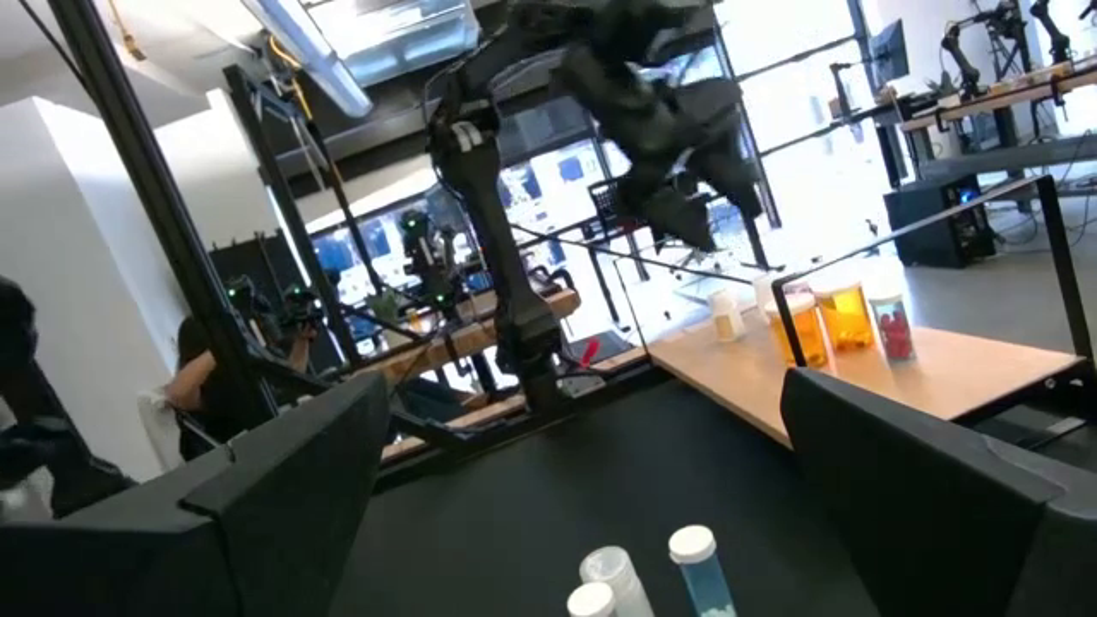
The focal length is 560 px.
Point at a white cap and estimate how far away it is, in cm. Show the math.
Pixel: (691, 540)
Edge pixels: (669, 544), (715, 544)
Apparent span = 715 - 669 = 46 px
Physical span ≈ 2.7 cm
Distance = focal length · physical span / apparent span = 560 · 2.7 / 46 = 32.9 cm
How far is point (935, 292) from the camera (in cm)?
298.9
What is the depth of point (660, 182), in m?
0.51
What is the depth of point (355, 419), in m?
0.09
